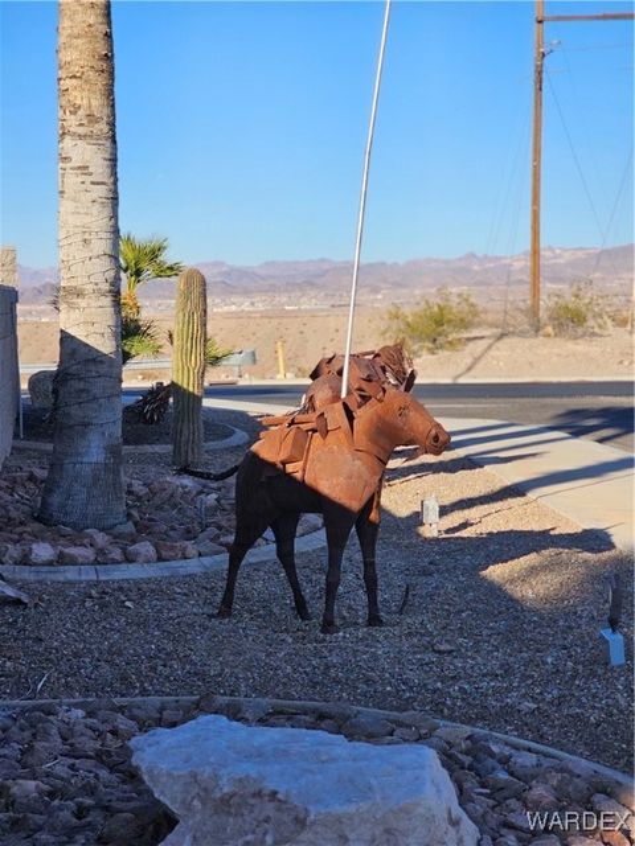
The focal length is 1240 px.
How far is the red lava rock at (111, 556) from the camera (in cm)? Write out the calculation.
Edge pixels: (98, 555), (124, 555)
Actual size ≈ 18.1 cm
Size in the image = 124 - 98 = 26 px
Depth = focal length · actual size / size in the image = 1240 · 18.1 / 26 = 863.2 cm
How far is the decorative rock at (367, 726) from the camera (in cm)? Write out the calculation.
Edge pixels: (342, 726), (393, 730)
Actual size ≈ 20.5 cm
Size in the image = √((393 - 342)² + (730 - 726)²) = 51 px
Depth = focal length · actual size / size in the image = 1240 · 20.5 / 51 = 498.4 cm
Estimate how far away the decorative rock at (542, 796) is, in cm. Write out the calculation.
Edge pixels: (524, 796), (556, 796)
Actual size ≈ 11.7 cm
Size in the image = 556 - 524 = 32 px
Depth = focal length · actual size / size in the image = 1240 · 11.7 / 32 = 453.4 cm
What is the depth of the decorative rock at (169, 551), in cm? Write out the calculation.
Edge pixels: (156, 550), (182, 550)
Actual size ≈ 18.6 cm
Size in the image = 182 - 156 = 26 px
Depth = focal length · actual size / size in the image = 1240 · 18.6 / 26 = 887.1 cm
